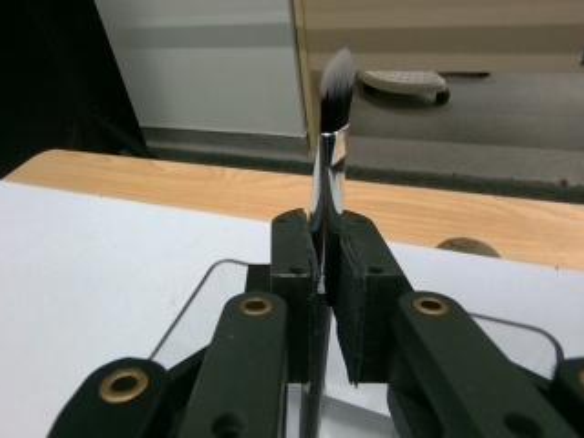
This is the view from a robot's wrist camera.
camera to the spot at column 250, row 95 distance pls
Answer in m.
Depth: 1.463 m.
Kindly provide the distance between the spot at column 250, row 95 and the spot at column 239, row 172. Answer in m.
1.103 m
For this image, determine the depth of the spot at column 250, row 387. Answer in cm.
Close to 5.2 cm.
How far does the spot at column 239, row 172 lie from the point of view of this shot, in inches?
The camera is 17.4 in from the spot at column 239, row 172.
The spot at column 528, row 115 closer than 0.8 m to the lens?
No.
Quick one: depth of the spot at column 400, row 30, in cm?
The depth is 120.7 cm.
